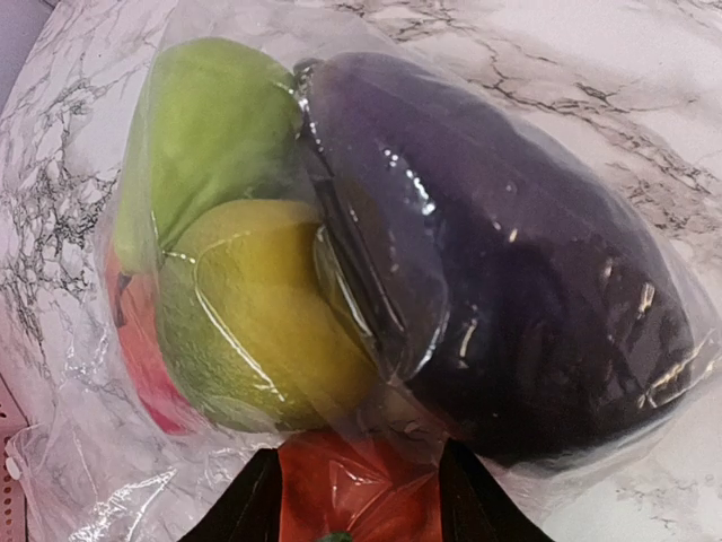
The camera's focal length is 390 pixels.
If you convert top-origin pixel y to y-up coordinates using y' = height - y, which has the smaller y', the green fruit at (217, 121) or the purple eggplant? Answer: the purple eggplant
In which direction, rightward or leftward from the camera, would a sideways sweep of the green fruit at (217, 121) bring it into contact with the purple eggplant? Answer: rightward
Suppose a tracker confused the two and placed the purple eggplant at the yellow-green fruit at (260, 355)'s location. In the image, is its error toward the left or right? Answer: left
Which side of the frame, right or left, is free of the green fruit at (217, 121)? Answer: right
A curtain is raised over the photo from its bottom edge. Which of the yellow-green fruit at (260, 355) or the green fruit at (217, 121) gets covered first? Answer: the yellow-green fruit
